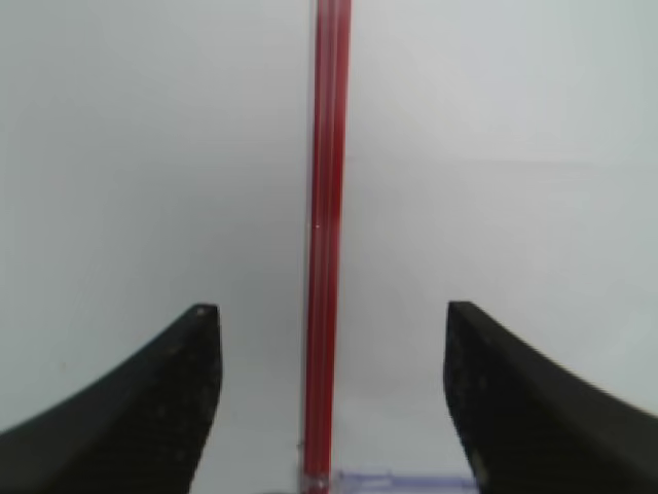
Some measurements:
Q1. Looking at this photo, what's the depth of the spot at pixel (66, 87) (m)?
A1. 0.159 meters.

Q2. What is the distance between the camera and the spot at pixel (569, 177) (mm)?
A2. 170 millimeters.

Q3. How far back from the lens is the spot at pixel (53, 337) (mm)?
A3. 187 millimeters.

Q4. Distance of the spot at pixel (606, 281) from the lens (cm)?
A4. 18.2 centimeters.

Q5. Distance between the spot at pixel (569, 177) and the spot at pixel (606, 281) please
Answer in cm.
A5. 4.3 centimeters.

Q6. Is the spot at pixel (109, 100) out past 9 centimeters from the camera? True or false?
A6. True.

